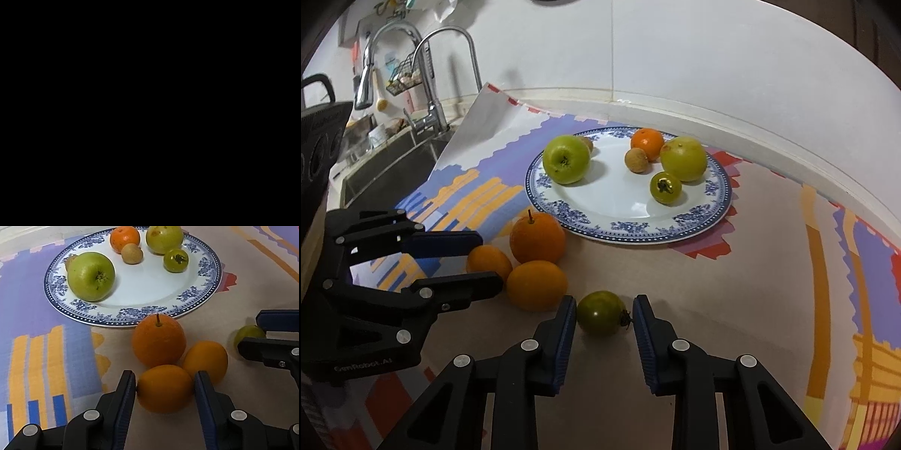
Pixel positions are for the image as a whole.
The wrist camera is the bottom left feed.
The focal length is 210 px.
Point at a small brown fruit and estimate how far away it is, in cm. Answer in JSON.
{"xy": [132, 253], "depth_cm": 24.5}
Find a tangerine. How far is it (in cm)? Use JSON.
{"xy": [125, 238], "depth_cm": 25.6}
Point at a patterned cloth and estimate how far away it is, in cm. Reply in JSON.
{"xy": [31, 350], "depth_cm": 16.6}
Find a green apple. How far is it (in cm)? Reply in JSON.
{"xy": [91, 276], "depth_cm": 18.3}
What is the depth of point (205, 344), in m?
0.14
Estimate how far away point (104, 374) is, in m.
0.16
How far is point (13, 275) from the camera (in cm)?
24.9
